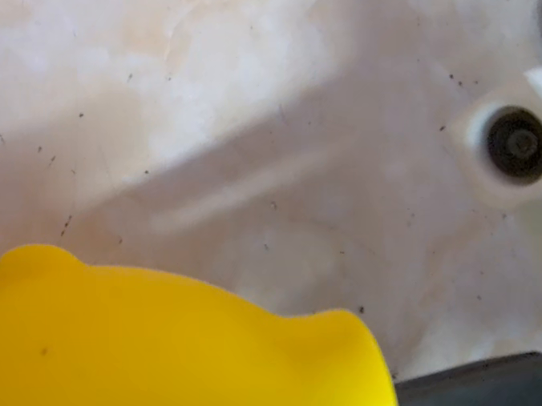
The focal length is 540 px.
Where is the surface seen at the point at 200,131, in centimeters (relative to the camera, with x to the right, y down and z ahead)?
(-2.6, -2.4, 19.4)

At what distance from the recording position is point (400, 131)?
0.817 ft

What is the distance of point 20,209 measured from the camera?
153 mm

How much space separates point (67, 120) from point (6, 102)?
20 mm

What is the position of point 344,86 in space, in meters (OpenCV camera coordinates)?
(0.025, -0.044, 0.234)

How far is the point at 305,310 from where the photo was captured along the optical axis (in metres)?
0.215

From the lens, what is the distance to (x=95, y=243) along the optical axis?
6.60 inches

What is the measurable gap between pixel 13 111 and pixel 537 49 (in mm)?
251

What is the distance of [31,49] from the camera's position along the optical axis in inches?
6.23

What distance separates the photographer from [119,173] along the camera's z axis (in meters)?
0.174

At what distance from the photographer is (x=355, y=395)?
9.0 centimetres

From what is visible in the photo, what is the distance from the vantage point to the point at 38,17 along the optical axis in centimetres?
16.0

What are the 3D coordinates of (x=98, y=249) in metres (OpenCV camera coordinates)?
(-0.056, 0.014, 0.168)

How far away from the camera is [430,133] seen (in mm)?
259
